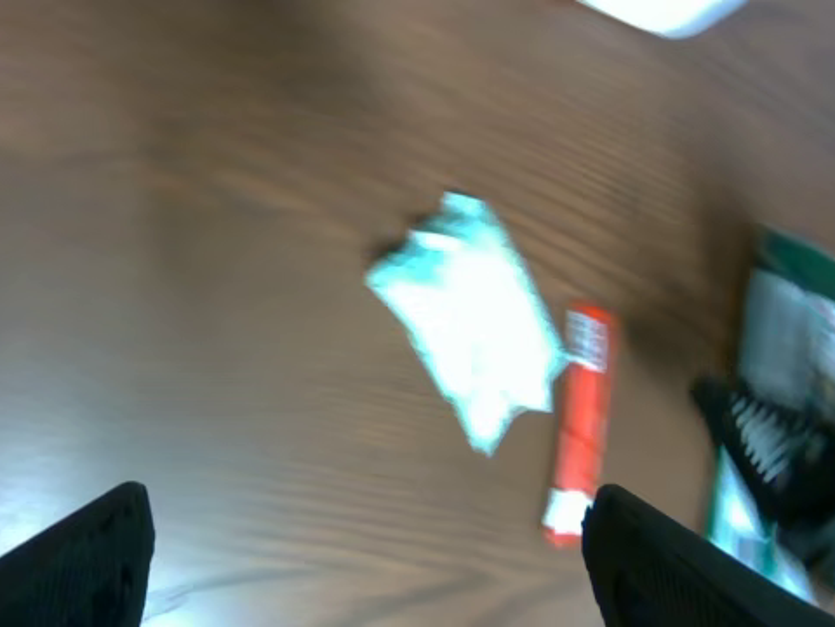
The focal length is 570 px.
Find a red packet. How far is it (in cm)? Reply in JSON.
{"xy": [581, 436], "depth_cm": 38.2}
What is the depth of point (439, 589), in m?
0.344
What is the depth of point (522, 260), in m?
0.361
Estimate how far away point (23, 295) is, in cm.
25.5
